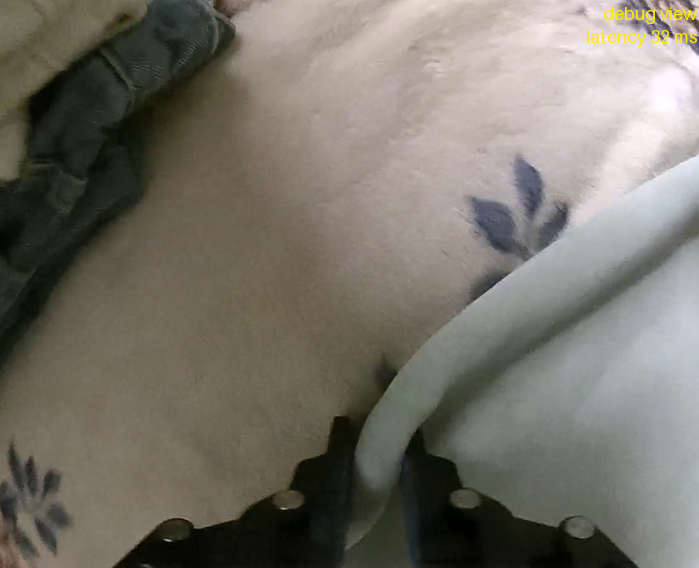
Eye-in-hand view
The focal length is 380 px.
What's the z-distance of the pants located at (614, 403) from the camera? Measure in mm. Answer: approximately 86 millimeters
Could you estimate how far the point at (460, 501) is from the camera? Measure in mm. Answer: approximately 67 millimeters
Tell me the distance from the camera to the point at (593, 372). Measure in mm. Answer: approximately 90 millimeters
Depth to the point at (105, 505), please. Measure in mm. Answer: approximately 91 millimeters
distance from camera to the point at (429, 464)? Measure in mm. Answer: approximately 84 millimeters
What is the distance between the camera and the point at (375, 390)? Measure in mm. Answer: approximately 94 millimeters
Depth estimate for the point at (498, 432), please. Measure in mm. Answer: approximately 93 millimeters
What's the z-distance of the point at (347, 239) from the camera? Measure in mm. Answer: approximately 97 millimeters
